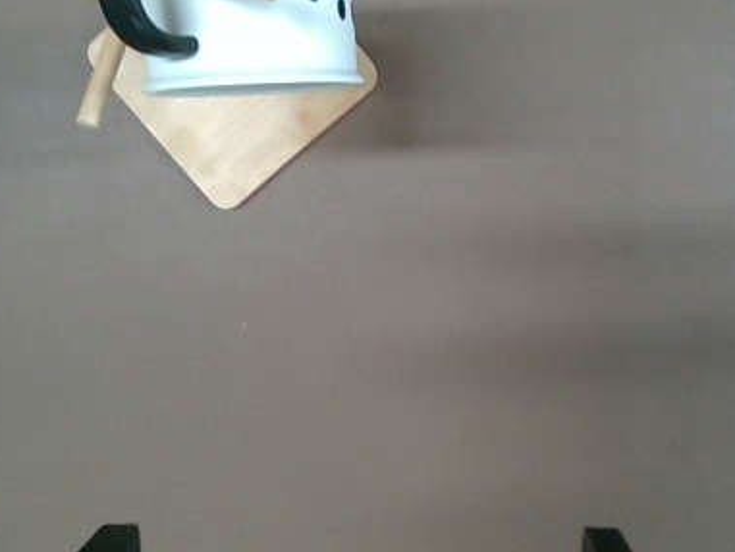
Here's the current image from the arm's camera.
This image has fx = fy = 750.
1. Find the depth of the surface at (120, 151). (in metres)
0.588 m
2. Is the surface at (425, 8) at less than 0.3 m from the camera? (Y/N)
N
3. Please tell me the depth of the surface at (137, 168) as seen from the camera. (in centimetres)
58.9 cm
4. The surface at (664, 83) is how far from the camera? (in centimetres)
56.1 cm
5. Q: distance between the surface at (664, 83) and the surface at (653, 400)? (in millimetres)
250 mm
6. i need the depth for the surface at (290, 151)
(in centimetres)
57.2 cm
